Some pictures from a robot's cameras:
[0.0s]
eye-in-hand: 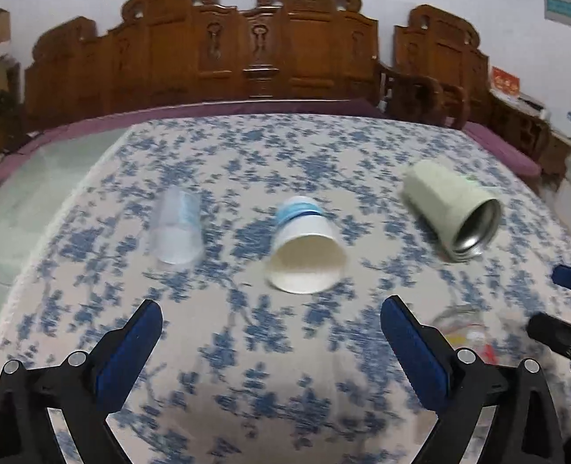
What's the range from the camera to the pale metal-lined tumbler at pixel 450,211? 26.3 cm
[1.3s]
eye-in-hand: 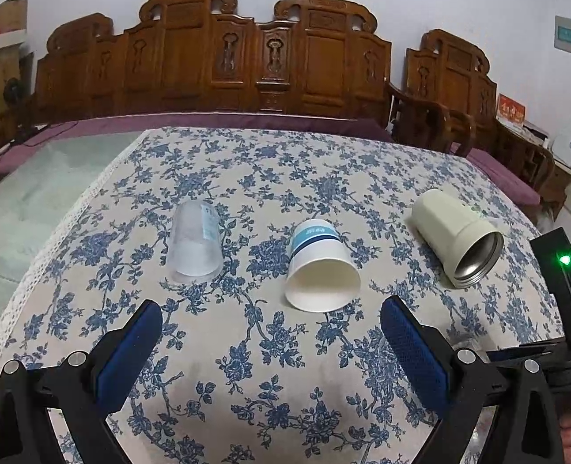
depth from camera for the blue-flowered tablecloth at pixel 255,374 20.6 cm
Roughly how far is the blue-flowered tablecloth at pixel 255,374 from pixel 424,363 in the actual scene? 16.7 cm
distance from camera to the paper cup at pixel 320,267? 23.6 cm
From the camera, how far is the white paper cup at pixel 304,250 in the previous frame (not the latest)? 23.0 cm
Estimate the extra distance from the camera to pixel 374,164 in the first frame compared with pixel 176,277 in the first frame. 20.5 cm
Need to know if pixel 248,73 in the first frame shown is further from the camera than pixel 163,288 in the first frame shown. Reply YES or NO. YES
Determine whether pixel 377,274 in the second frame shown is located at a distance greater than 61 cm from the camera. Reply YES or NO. NO
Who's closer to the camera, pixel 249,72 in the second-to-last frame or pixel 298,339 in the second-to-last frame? pixel 298,339 in the second-to-last frame
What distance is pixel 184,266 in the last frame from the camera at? 27.3 cm
